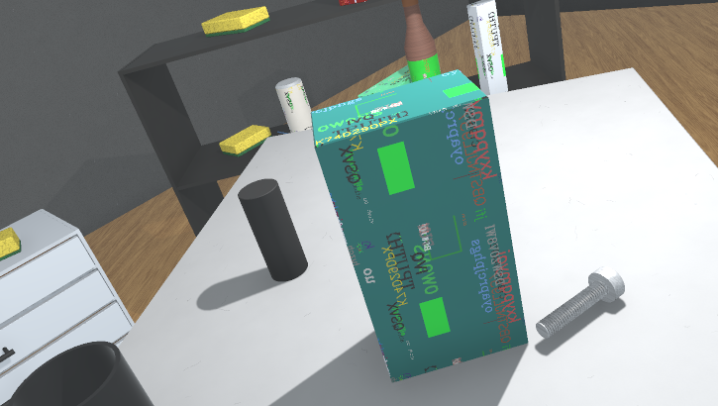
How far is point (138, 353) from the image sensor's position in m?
0.48

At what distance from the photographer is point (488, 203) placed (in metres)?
0.32

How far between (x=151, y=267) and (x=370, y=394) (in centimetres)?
175.5

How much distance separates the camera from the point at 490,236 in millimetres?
331

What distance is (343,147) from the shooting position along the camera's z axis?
0.972 feet

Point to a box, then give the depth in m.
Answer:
(425, 221), 0.322 m

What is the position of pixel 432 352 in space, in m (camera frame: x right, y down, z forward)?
(0.047, 0.096, 0.366)

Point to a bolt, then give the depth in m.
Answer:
[576, 306], 0.369 m

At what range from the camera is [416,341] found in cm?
36.0

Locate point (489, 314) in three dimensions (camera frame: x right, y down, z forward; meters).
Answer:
(0.083, 0.070, 0.357)

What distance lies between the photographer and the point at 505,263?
0.34 metres

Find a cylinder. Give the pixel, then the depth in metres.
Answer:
(273, 229), 0.488 metres

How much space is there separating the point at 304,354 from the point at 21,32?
215.6 cm

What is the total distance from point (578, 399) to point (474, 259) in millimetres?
99

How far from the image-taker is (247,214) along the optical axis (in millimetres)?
486

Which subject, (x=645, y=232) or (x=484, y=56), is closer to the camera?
(x=645, y=232)

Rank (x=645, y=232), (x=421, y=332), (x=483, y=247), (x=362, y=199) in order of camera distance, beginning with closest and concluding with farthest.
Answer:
(x=362, y=199)
(x=483, y=247)
(x=421, y=332)
(x=645, y=232)

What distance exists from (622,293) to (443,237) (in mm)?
144

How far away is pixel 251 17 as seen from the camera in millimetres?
1081

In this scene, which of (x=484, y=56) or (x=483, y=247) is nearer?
(x=483, y=247)
